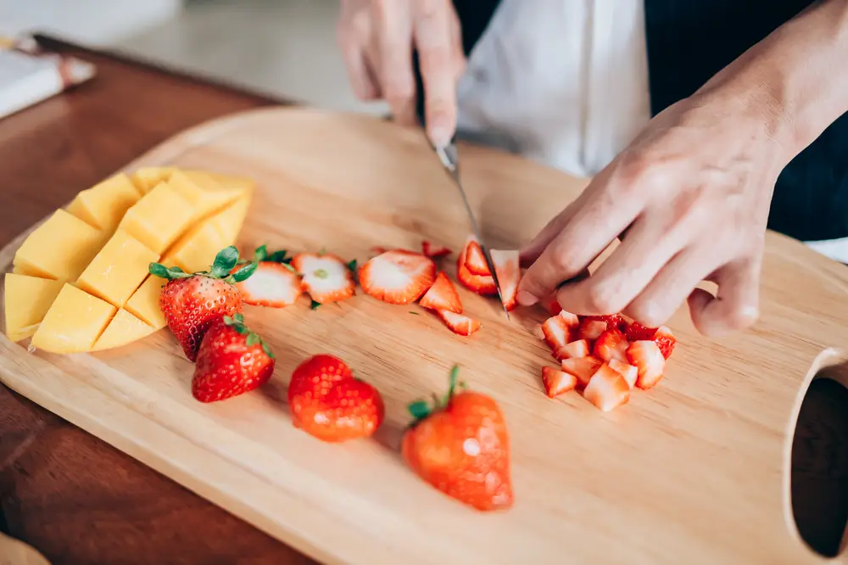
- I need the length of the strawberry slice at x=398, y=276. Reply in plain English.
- Along its longest axis, the strawberry slice at x=398, y=276 measures 3.5 centimetres.
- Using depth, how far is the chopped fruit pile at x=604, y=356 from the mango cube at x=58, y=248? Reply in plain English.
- Between the chopped fruit pile at x=604, y=356 and the mango cube at x=58, y=248, the distance is 25.1 centimetres.
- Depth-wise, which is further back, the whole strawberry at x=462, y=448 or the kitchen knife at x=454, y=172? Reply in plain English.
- Between the whole strawberry at x=462, y=448 and the kitchen knife at x=454, y=172, the object deeper in the scene is the kitchen knife.
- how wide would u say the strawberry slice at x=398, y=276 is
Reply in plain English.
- A gripper closing on the strawberry slice at x=398, y=276 needs an opening of about 2.5 centimetres.
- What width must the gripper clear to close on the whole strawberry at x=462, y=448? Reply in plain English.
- In reality, the whole strawberry at x=462, y=448 is 3.8 centimetres wide.
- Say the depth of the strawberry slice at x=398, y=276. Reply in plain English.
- The image puts the strawberry slice at x=398, y=276 at a depth of 45.9 centimetres.
